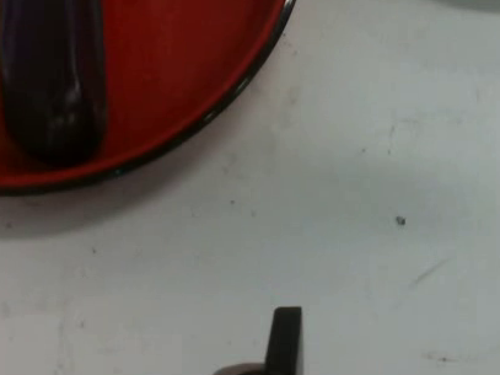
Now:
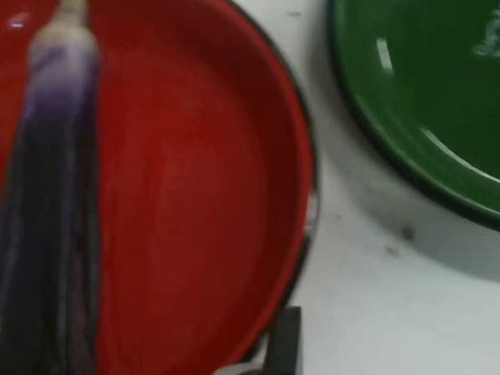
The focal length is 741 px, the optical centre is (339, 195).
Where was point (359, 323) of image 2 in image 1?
[352, 56]
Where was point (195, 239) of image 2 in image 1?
out of view
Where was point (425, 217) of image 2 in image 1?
out of view
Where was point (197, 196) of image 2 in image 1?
out of view
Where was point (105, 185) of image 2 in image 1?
out of view
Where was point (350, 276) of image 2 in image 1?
[342, 14]
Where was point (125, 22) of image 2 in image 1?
out of view
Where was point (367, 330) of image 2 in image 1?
[360, 61]
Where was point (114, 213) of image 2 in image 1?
out of view
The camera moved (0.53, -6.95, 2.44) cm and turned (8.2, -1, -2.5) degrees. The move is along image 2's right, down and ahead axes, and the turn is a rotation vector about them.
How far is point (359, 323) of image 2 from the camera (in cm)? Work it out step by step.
Same point in image 1: (352, 56)
Lens distortion: small
Corrected for the turn = (352, 56) rotated by (-8.2, 1, 2.5) degrees = (368, 165)
Disparity in y = 165 - 323 = -158 px
Pixels from centre = 165 - 195 = -30 px
Depth = (focal length × move down - pixels from centre × move ahead) / disparity = (741 × (-6.95) - (-30) × 2.44) / (-158) = (-5149.95 - (-73.2)) / (-158) = -5076.75 / (-158) = 32.1 cm
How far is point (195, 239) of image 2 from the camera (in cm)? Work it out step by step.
Same point in image 1: out of view, so can't triangulate
Depth by eye ≈ 33.8 cm
